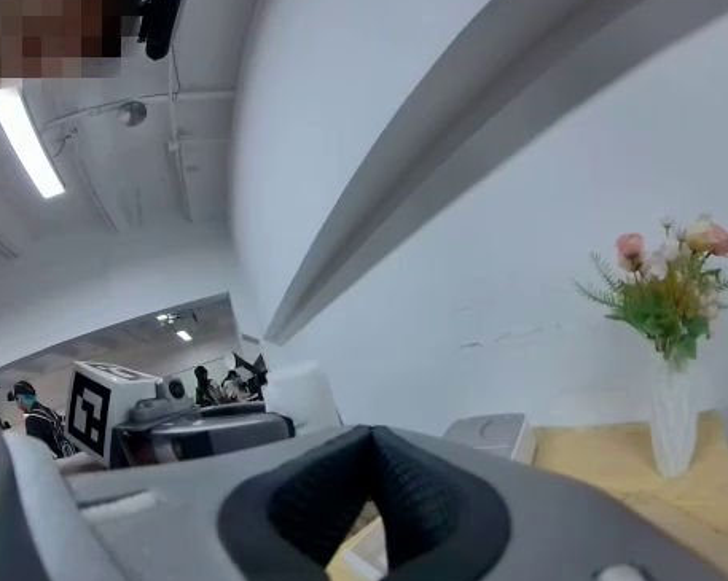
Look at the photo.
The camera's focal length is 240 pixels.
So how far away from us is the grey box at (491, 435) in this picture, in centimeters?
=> 42.7 centimeters
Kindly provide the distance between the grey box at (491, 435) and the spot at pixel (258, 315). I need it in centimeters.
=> 241.8 centimeters
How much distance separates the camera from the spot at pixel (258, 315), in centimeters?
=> 240.9 centimeters
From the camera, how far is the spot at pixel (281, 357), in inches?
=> 100.2 inches
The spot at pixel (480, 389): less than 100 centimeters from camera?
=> yep
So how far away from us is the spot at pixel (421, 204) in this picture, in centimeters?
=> 64.6 centimeters
